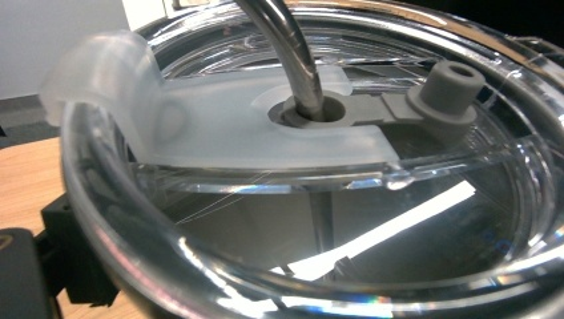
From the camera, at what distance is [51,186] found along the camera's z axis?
0.351 meters

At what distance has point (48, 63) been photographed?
56.64 inches

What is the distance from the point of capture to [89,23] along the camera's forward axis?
1.409 m

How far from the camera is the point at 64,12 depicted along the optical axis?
4.396 feet

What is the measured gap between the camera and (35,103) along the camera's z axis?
151.5 centimetres

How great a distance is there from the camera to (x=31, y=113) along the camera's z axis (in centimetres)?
148.3

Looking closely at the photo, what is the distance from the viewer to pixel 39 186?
1.148ft

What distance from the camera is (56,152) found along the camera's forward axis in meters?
0.394

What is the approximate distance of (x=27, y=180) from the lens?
0.356 m
